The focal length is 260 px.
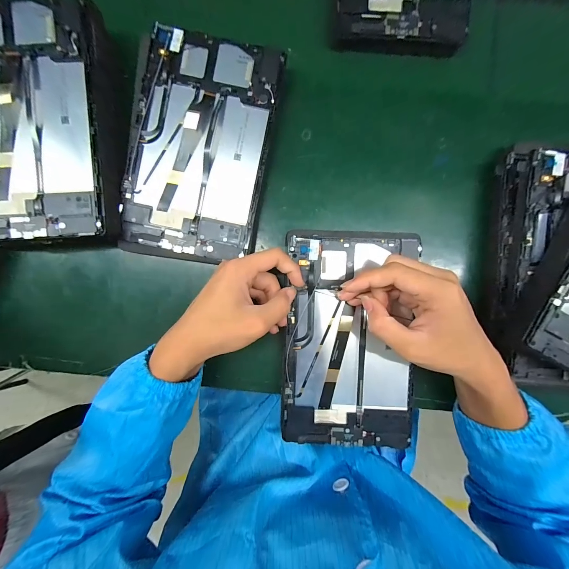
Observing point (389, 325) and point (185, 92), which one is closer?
point (389, 325)

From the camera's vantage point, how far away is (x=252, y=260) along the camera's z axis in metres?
0.261

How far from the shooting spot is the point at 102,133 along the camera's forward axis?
280 mm

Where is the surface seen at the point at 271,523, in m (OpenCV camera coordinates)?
(-0.013, 0.228, 0.251)

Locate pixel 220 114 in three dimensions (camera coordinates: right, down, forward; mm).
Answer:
(-72, -192, 296)

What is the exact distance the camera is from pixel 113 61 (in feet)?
0.942

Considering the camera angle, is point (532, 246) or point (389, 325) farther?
point (532, 246)

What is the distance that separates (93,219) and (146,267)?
8.0 centimetres

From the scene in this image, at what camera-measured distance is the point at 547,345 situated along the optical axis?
0.253m

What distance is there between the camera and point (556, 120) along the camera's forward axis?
31.5cm

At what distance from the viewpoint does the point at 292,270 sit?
283 millimetres

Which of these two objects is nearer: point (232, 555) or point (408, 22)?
point (232, 555)

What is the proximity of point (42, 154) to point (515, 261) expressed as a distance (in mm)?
512

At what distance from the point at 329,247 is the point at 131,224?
0.750 ft

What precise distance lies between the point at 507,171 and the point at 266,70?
0.291 meters

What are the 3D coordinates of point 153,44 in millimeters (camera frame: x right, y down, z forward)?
(-144, -264, 290)

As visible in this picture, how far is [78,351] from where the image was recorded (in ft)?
1.154

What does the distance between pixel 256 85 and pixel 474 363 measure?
0.361 meters

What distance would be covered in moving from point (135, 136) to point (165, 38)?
0.111m

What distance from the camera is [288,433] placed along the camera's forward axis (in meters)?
0.309

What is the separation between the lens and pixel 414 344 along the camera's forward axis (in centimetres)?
24.1
